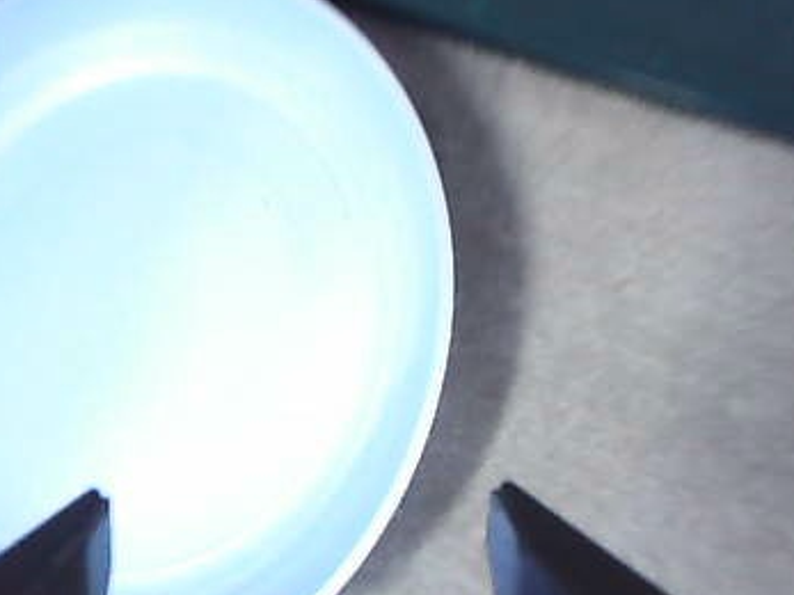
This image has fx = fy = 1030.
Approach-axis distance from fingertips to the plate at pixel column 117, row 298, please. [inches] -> about 6.5 inches
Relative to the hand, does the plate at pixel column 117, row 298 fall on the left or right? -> left
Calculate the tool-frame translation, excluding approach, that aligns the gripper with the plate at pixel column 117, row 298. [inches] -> left 2.0 inches, then down 1.6 inches
